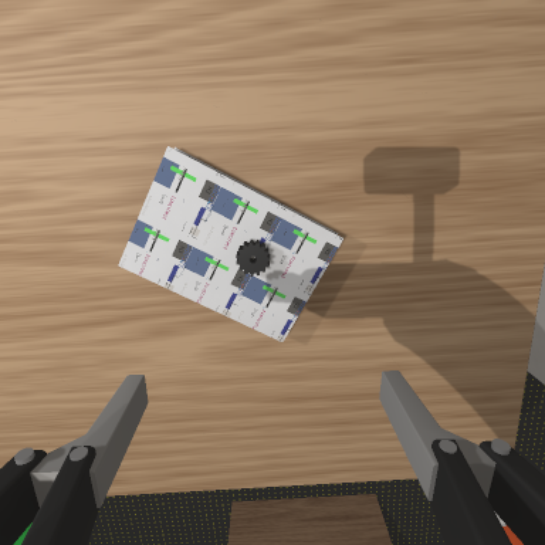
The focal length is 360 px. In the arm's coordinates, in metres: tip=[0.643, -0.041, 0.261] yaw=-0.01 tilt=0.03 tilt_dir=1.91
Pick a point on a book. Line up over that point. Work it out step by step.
Book: at (209, 236)
Where the gripper would land: (264, 260)
Offset right in the picture ≈ -0.052 m
Offset up in the picture ≈ 0.019 m
Picture right, in the arm's axes = (cos(yaw), sin(yaw)) = (cos(-0.01), sin(-0.01)) = (1.000, -0.010)
Picture up, in the arm's axes = (-sin(yaw), cos(yaw)) = (0.010, 1.000)
Move = offset right × picture right + offset up × picture up = -0.052 × (1.000, -0.010) + 0.019 × (0.010, 1.000) = (-0.052, 0.020) m
Target = tip + move = (0.643, -0.041) + (-0.052, 0.020) = (0.591, -0.021) m
Distance to move = √((-0.052)² + 0.020²) = 0.056 m
Lined up before moving (within 0.02 m)? 0.056 ≥ 0.02, so no
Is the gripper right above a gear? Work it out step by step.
Gear: at (253, 263)
Where the gripper would land: (264, 260)
Offset right in the picture ≈ -0.010 m
Offset up in the picture ≈ -0.003 m
Picture right, in the arm's axes = (cos(yaw), sin(yaw)) = (cos(-0.01), sin(-0.01)) = (1.000, -0.010)
Picture up, in the arm's axes = (-sin(yaw), cos(yaw)) = (0.010, 1.000)
Move = offset right × picture right + offset up × picture up = -0.010 × (1.000, -0.010) + (-0.003) × (0.010, 1.000) = (-0.010, -0.003) m
Target = tip + move = (0.643, -0.041) + (-0.010, -0.003) = (0.633, -0.044) m
Distance to move = √((-0.010)² + (-0.003)²) = 0.010 m
Lined up (within 0.02 m)? 0.010 < 0.02, so yes
